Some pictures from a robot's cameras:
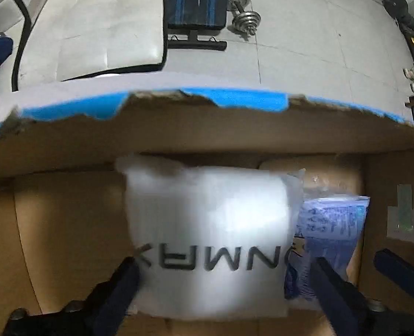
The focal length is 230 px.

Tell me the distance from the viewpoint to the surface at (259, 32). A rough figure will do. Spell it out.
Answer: ninety-seven centimetres
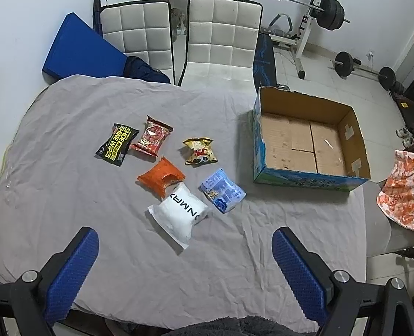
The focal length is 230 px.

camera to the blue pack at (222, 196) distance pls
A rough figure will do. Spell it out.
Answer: fifty-three centimetres
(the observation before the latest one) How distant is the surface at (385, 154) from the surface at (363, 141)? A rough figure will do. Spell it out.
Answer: seven centimetres
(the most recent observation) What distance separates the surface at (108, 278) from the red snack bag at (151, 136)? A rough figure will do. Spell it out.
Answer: thirty-eight centimetres
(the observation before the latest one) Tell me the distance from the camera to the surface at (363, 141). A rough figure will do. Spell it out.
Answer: eleven centimetres
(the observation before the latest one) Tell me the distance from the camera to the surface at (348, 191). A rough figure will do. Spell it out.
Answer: eighteen centimetres
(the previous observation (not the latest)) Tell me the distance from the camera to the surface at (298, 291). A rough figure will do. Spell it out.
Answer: fourteen centimetres
